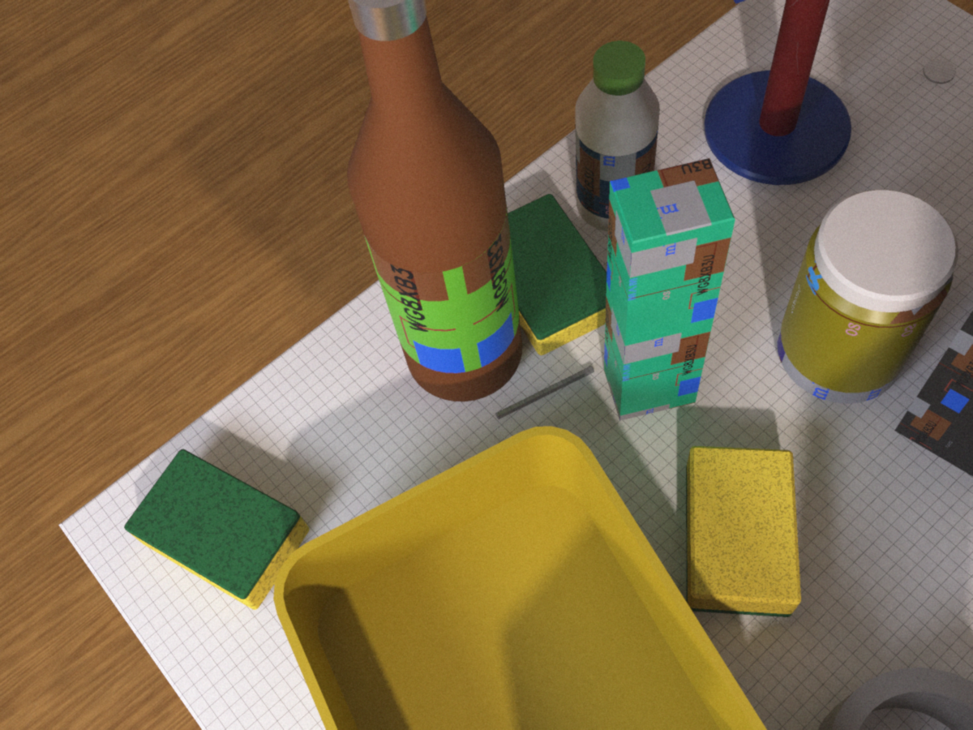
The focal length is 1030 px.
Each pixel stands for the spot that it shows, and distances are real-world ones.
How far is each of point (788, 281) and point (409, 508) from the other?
0.974 ft

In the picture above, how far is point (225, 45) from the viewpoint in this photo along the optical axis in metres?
1.84

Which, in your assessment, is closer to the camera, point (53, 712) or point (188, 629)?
point (188, 629)

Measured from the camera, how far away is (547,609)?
58.0 cm

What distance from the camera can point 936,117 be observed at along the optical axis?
71.9cm

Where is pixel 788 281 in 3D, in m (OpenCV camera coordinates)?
(0.196, -0.055, 0.668)

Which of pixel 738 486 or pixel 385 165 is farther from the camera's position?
pixel 738 486

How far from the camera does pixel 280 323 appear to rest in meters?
1.56

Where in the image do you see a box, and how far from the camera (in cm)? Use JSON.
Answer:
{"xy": [662, 284], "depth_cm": 50.0}

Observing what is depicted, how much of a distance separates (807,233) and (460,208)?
30.3cm

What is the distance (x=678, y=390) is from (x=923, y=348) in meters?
0.16

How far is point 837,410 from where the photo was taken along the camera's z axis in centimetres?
62.4

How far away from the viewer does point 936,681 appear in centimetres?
50.2

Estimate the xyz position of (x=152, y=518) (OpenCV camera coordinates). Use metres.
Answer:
(-0.194, 0.089, 0.597)

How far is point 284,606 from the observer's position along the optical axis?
0.52 m

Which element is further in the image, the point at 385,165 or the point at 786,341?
the point at 786,341

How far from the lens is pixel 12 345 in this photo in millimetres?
1582

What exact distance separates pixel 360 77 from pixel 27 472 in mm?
842
